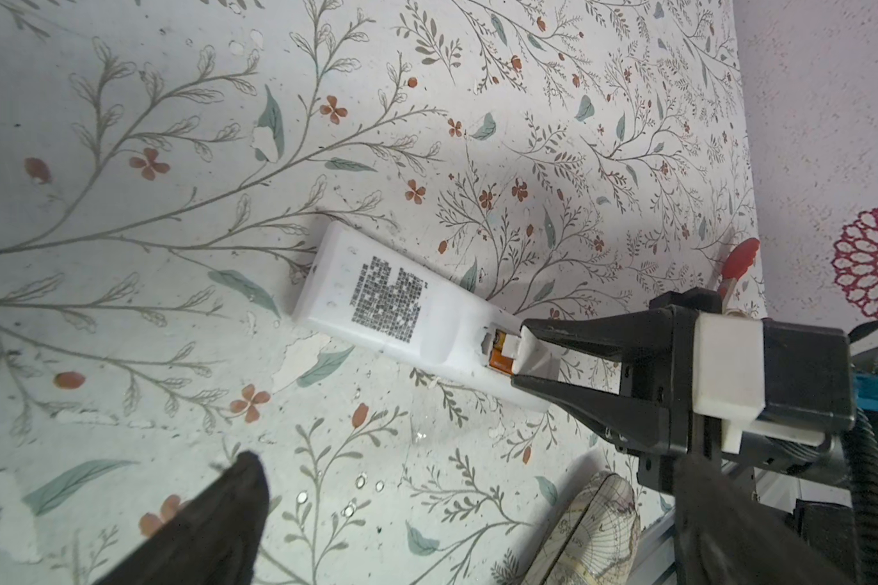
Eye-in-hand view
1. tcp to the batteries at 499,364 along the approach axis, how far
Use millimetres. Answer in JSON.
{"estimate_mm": 137}
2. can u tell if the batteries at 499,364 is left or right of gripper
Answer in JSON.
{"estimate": "right"}
